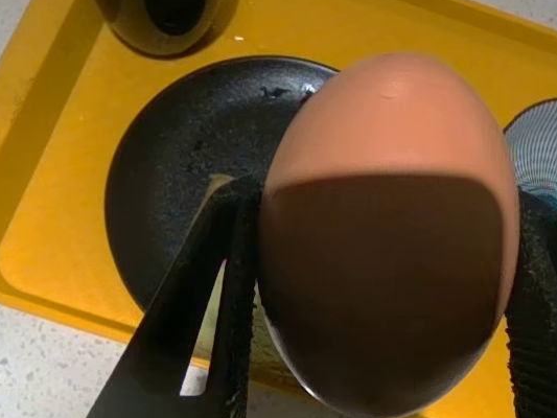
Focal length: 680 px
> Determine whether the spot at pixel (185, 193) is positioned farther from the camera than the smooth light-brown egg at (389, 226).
Yes.
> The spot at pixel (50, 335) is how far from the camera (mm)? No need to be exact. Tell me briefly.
About 383 mm from the camera.
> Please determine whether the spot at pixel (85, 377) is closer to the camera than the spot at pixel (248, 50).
Yes.
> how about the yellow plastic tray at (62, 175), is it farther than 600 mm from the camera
No.
